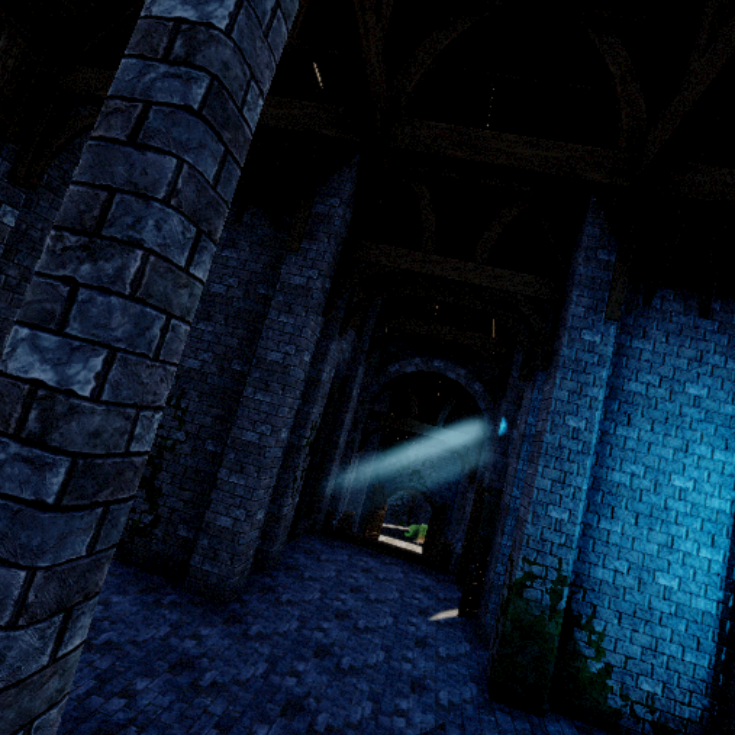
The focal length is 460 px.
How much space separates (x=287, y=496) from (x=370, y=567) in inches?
140

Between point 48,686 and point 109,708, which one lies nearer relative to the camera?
point 48,686

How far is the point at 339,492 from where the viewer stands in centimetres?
1659

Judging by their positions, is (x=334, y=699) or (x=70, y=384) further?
(x=334, y=699)

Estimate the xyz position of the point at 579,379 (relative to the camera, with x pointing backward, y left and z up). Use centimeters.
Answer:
(-770, -357, -18)

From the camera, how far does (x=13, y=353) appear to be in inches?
71.8

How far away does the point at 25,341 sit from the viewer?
182 centimetres

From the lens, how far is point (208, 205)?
6.88 ft

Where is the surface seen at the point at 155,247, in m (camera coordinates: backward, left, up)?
(-1.86, 0.85, 0.49)

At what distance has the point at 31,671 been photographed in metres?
1.80

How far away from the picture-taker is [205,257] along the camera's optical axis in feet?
7.16

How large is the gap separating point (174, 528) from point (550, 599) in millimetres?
6490

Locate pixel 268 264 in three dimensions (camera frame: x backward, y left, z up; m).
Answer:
(-9.15, 1.94, 2.05)

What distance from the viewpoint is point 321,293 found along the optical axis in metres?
8.79

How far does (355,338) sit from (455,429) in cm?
1384

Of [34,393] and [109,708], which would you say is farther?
[109,708]

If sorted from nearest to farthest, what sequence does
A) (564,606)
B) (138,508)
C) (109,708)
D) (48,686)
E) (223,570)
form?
(48,686), (109,708), (564,606), (223,570), (138,508)

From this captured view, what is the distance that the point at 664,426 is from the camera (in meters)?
7.67

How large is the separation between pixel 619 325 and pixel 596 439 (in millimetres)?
2053

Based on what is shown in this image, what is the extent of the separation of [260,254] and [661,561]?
29.0 feet

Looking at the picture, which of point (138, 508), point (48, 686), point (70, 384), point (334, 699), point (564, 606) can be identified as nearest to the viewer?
point (70, 384)

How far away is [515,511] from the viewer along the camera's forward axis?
933cm

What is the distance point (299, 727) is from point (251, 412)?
4584 millimetres
